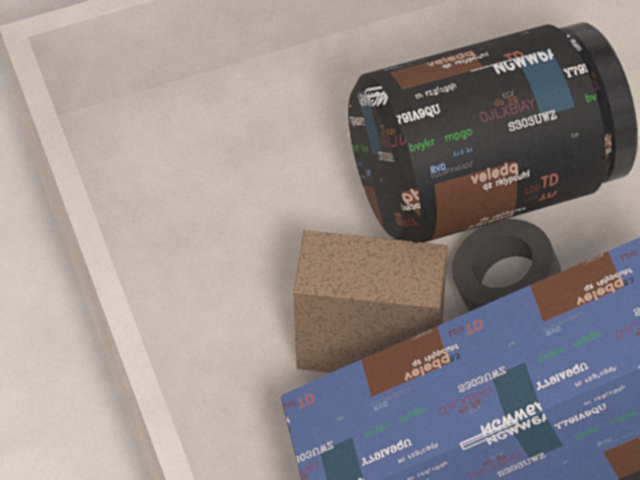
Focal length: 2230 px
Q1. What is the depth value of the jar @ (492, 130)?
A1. Approximately 41.8in

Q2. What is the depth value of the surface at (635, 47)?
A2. Approximately 49.1in

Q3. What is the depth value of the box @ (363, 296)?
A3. Approximately 42.1in

